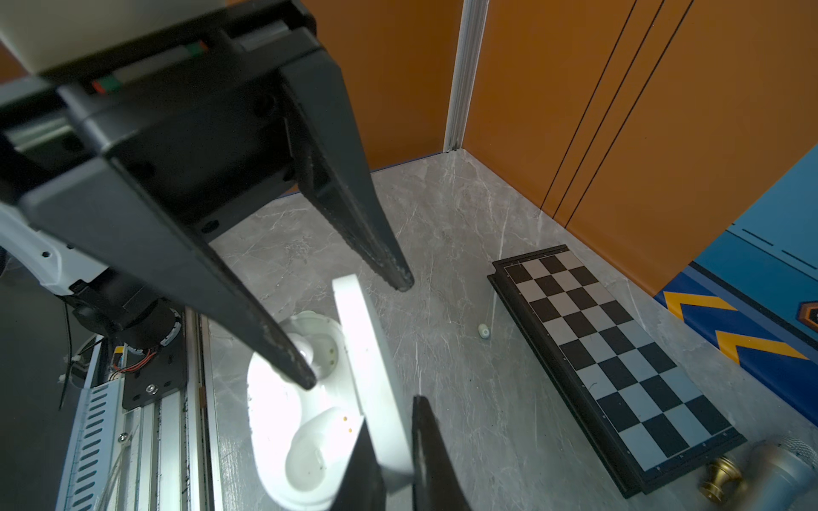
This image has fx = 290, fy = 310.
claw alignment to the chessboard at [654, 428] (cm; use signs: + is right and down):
[+31, +25]
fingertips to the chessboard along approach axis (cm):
15
